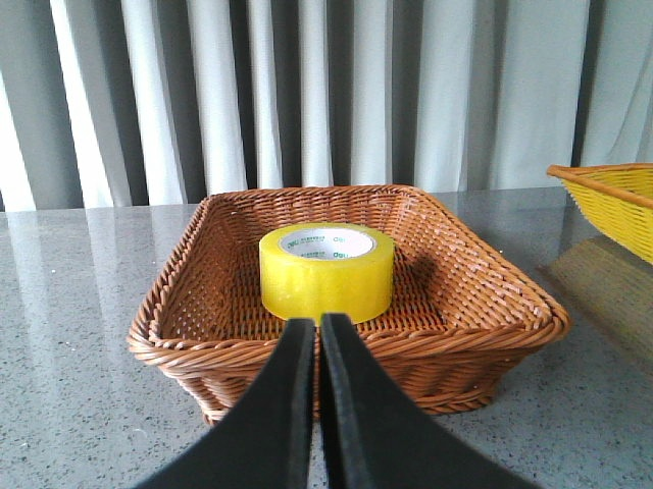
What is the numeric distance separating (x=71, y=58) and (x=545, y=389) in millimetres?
677

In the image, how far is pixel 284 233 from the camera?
0.425 meters

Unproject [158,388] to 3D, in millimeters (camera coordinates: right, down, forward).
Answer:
(-112, 111, 335)

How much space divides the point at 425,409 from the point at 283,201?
305mm

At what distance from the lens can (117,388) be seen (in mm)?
337

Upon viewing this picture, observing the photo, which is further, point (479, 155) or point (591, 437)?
point (479, 155)

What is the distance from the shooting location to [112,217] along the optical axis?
70.0 cm

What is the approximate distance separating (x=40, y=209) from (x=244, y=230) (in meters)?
0.383

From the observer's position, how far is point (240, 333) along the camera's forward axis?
1.254ft

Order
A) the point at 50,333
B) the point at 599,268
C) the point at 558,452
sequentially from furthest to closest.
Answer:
the point at 599,268 → the point at 50,333 → the point at 558,452

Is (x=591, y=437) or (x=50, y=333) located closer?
(x=591, y=437)

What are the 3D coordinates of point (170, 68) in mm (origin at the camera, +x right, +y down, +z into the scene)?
(-223, -219, 720)

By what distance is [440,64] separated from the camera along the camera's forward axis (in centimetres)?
74.3

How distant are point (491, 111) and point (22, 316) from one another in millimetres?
695

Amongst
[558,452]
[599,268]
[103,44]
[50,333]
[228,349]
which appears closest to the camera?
[228,349]

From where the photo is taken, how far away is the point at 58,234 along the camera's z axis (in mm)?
641

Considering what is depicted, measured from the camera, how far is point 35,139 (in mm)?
716

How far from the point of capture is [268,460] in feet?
0.204

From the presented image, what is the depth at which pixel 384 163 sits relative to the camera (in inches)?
30.89

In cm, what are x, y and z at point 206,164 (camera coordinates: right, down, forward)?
(-18.4, -8.8, 76.4)

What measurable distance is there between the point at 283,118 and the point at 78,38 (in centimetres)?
29.2

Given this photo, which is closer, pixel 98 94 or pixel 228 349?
pixel 228 349

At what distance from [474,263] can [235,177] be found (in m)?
0.465
